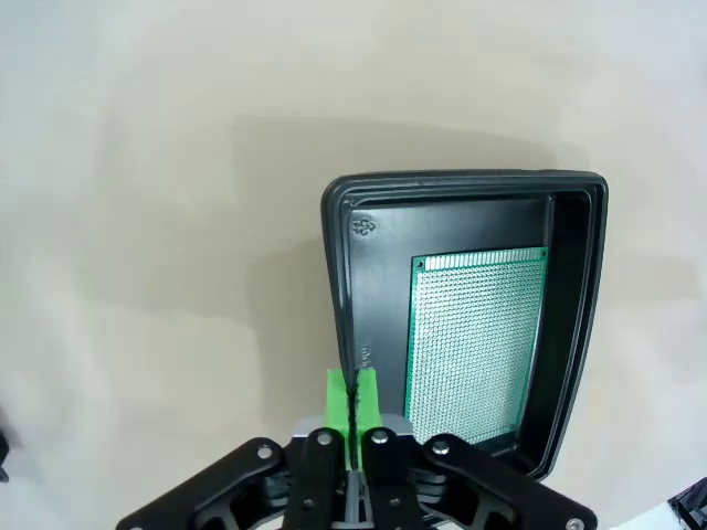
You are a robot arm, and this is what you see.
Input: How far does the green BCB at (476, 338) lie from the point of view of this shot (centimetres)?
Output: Estimated at 18.3 centimeters.
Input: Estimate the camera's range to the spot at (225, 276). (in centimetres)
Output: Roughly 18.3 centimeters from the viewpoint.
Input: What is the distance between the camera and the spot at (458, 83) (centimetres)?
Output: Around 16.7 centimeters.
